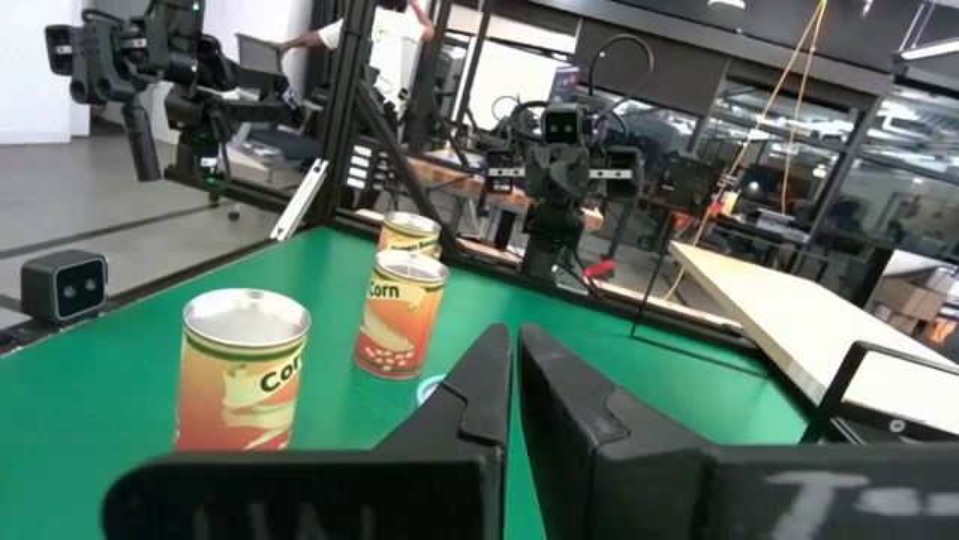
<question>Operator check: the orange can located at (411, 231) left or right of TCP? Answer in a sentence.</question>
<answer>To line up with the orange can located at (411, 231), the gripper must shift left.</answer>
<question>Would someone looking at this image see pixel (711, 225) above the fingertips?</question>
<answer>Yes.</answer>
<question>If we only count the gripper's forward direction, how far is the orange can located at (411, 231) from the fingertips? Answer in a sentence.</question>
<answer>In the pointing direction, the distance still to close between the jaws and the orange can located at (411, 231) is 0.411 metres.</answer>
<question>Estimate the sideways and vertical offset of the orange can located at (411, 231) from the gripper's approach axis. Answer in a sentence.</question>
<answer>To center the orange can located at (411, 231) on the tool axis, the gripper moves 0.086 metres left and 0.091 metres down.</answer>
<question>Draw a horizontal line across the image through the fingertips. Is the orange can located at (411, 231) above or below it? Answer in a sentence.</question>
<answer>In the image, the orange can located at (411, 231) is above the fingertips.</answer>
